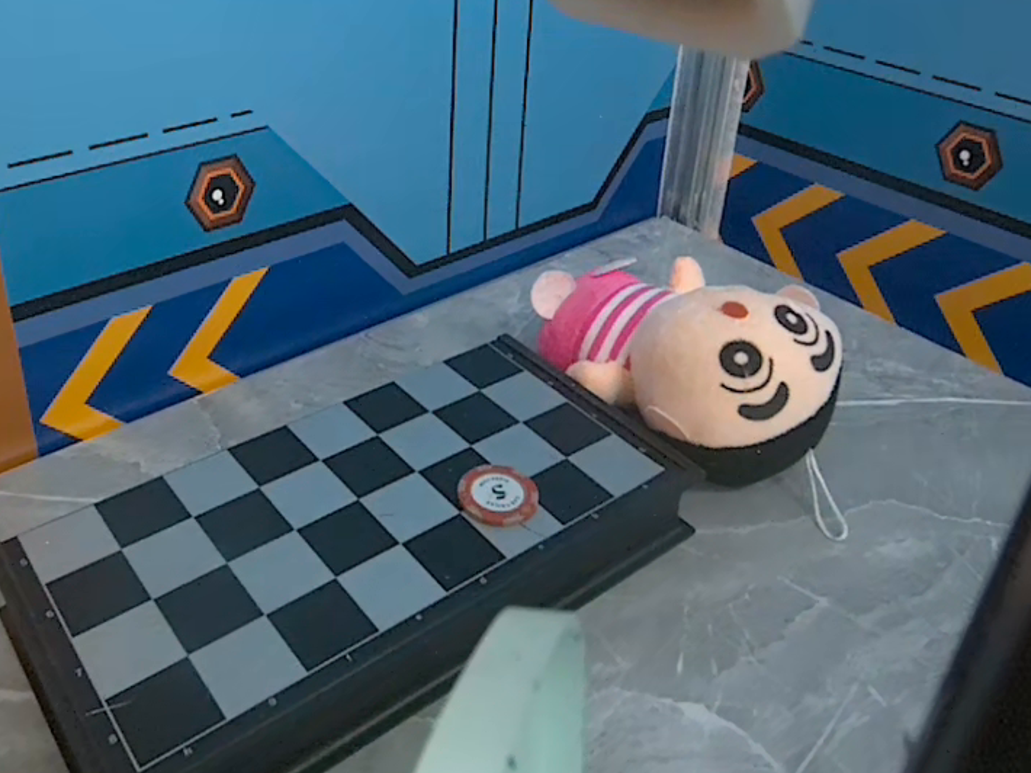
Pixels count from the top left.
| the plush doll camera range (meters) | 0.52 |
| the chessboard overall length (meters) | 0.32 |
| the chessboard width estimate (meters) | 0.16 |
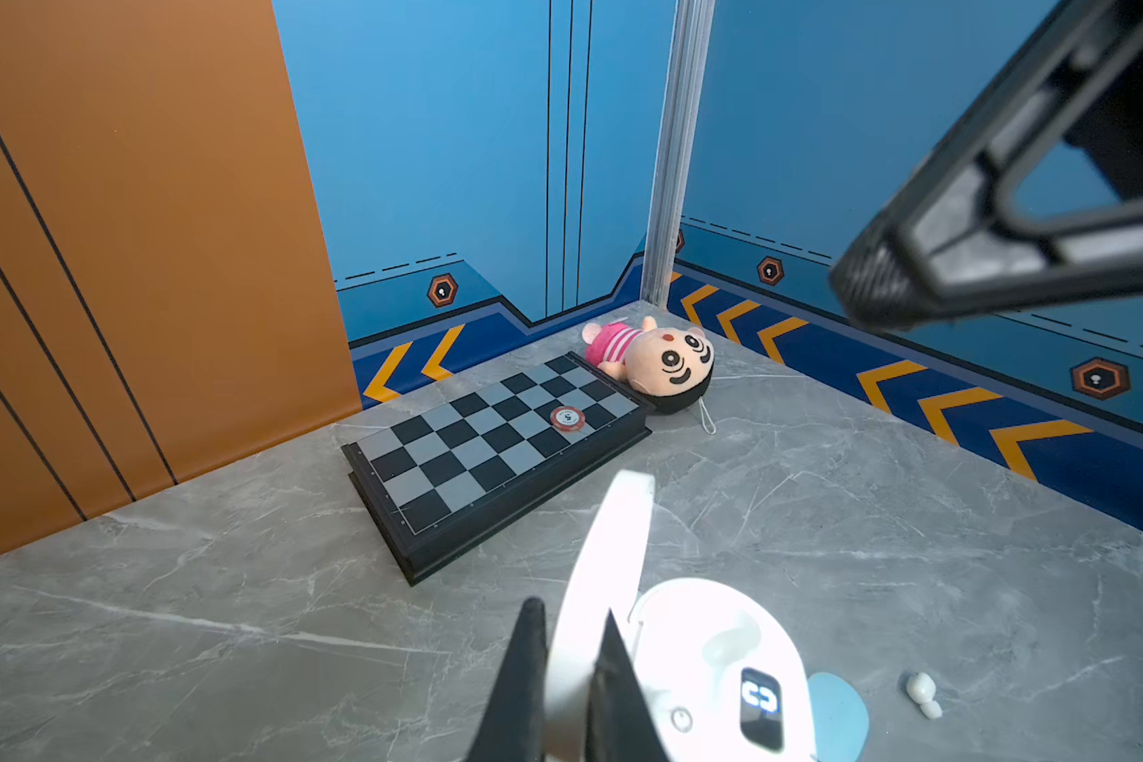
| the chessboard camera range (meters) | 0.45 |
